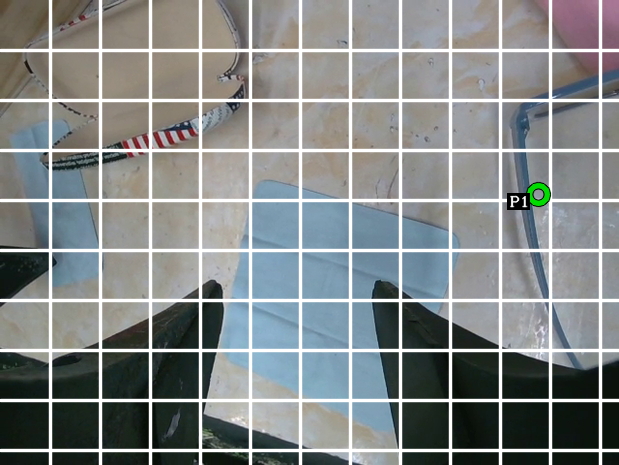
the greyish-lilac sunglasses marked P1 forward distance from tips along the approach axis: 6.5cm
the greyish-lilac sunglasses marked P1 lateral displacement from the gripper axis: 12.6cm to the right
